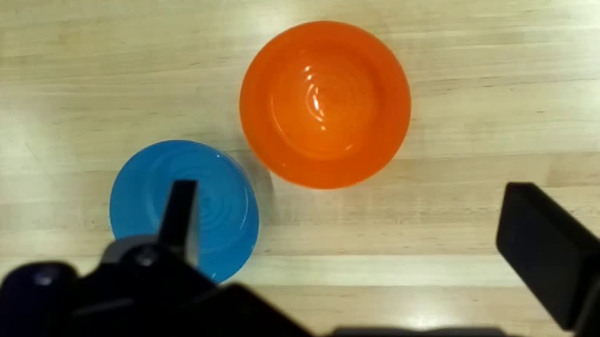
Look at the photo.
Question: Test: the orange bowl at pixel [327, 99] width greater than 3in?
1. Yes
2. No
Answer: 1

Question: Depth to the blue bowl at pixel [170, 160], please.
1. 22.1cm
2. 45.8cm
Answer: 2

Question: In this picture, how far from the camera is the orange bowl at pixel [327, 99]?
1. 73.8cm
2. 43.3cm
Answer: 2

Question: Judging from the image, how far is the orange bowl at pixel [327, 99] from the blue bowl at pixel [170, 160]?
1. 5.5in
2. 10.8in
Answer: 1

